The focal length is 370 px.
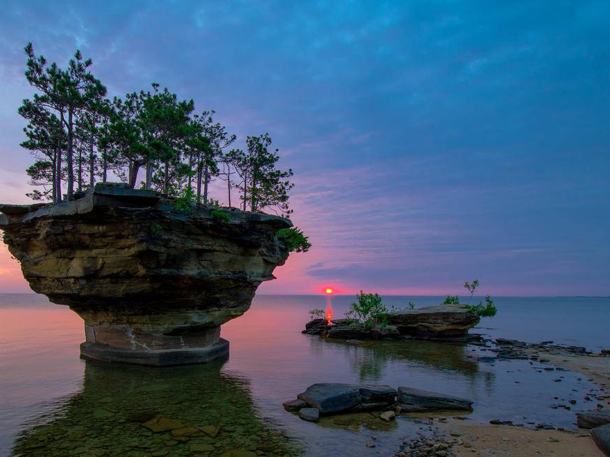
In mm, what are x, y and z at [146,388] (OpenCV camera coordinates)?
(-7065, 7092, 15476)

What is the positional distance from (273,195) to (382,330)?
1744 centimetres

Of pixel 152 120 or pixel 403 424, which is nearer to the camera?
pixel 403 424

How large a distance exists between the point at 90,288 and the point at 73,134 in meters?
11.5

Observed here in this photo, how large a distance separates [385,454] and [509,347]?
29.6 m

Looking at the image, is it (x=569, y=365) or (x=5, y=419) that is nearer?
(x=5, y=419)

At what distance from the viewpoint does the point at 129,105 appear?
24945 millimetres

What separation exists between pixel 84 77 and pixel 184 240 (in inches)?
482

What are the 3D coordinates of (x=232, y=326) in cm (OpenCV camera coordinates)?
(-1002, 1314, 4826)

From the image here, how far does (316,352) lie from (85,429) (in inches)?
792

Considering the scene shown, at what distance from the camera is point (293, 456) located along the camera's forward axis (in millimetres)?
9700

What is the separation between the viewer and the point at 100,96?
21829 mm

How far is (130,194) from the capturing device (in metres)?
15.3

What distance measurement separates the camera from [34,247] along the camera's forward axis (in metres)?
18.7

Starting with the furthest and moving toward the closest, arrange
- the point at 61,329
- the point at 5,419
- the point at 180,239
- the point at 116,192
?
the point at 61,329, the point at 180,239, the point at 116,192, the point at 5,419

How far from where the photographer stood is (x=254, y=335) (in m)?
39.8

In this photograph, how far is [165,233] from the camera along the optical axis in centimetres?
1722

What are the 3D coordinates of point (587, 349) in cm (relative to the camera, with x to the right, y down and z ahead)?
(2488, 1084, 3699)

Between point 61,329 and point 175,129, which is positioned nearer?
point 175,129

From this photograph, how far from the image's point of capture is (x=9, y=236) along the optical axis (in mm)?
18597

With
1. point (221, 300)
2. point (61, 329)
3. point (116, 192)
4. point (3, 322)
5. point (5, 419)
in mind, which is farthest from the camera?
point (3, 322)

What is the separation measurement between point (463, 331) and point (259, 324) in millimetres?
27879

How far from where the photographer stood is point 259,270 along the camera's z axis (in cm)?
2309
